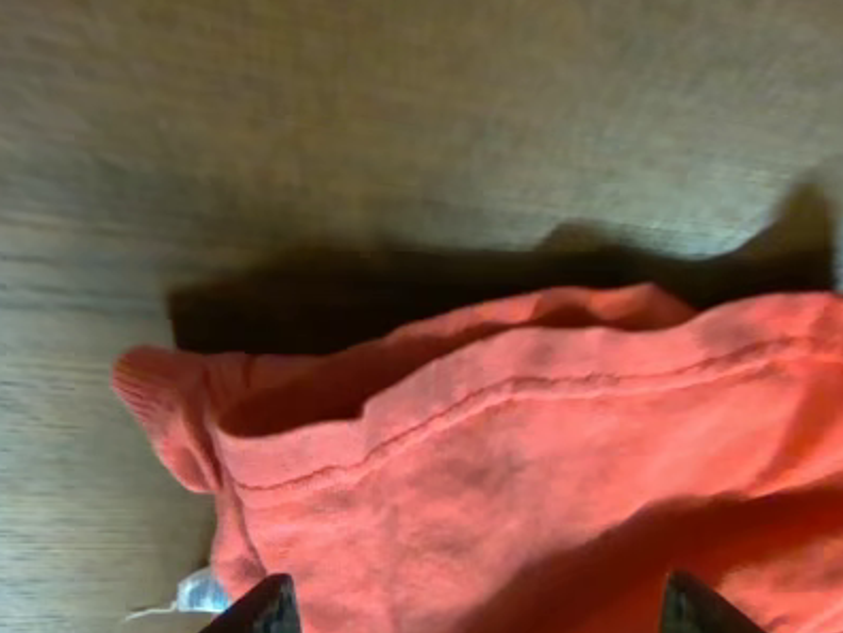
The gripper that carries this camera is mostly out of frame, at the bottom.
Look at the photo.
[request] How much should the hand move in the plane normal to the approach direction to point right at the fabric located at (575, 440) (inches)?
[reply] It's 0.9 inches right and 0.9 inches down in the gripper's frame.
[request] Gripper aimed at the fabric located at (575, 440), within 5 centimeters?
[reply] yep
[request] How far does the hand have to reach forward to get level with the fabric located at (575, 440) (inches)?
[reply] Around 3.1 inches to go.
